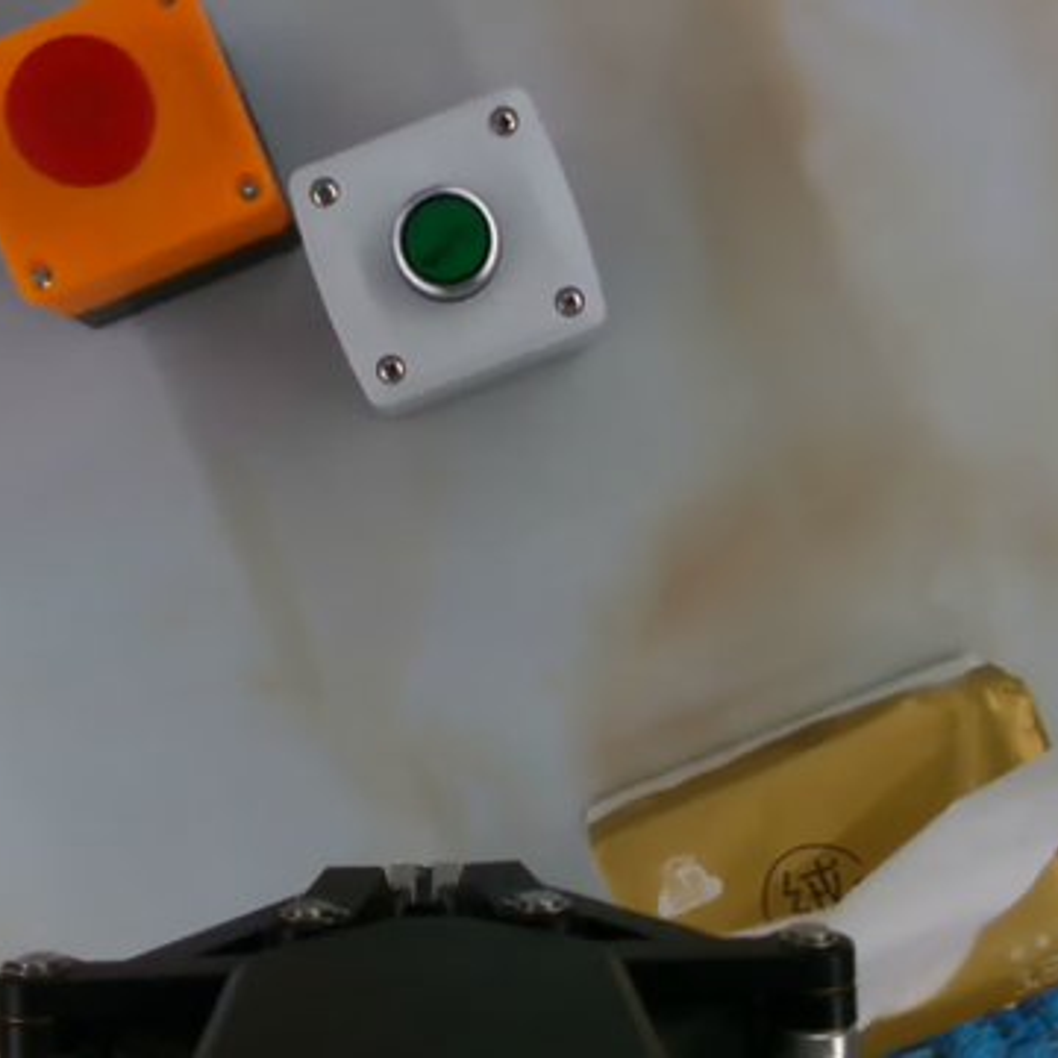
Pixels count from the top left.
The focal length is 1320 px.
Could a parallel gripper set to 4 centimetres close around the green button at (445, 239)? Yep
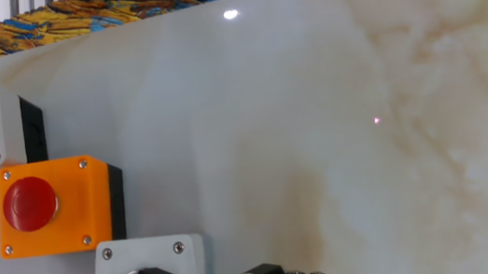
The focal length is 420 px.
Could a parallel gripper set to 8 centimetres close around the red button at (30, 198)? Yep
